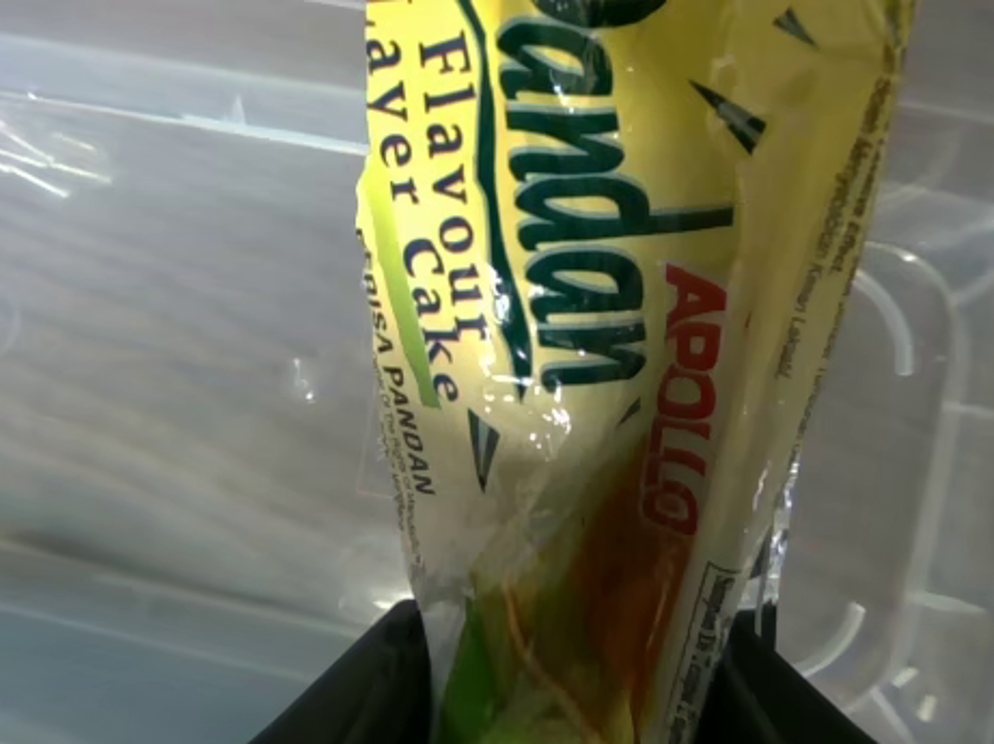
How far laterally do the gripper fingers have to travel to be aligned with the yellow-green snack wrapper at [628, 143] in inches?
Right by 0.3 in

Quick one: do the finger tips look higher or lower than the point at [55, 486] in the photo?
Lower

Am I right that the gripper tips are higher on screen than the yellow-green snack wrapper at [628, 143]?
No

